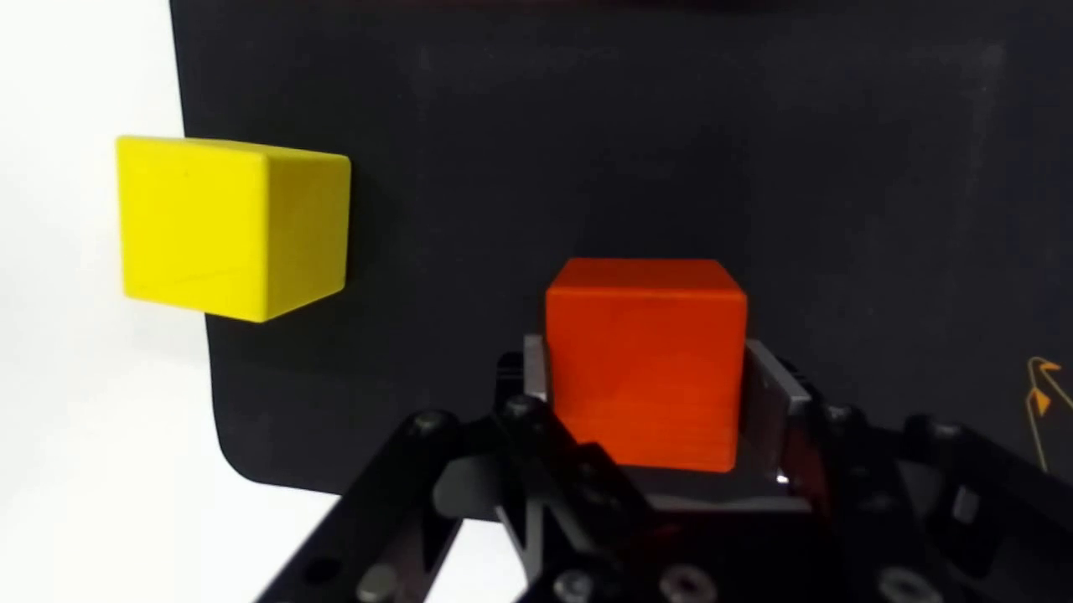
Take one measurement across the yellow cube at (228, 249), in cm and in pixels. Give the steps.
True size ≈ 5.1 cm
Edges: (225, 317), (234, 142)
Size in pixels = √((234 - 225)² + (317 - 142)²) = 175 px
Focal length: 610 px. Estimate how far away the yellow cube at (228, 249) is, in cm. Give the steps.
Depth = focal length × true size / size in pixels = 610 × 5.1 / 175 = 17.8 cm
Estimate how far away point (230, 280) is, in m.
0.180
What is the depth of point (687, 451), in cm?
16.2
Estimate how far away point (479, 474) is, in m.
0.119
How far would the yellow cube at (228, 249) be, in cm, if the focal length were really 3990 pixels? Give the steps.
Depth = focal length × true size / size in pixels = 3990 × 5.1 / 175 = 116.3 cm
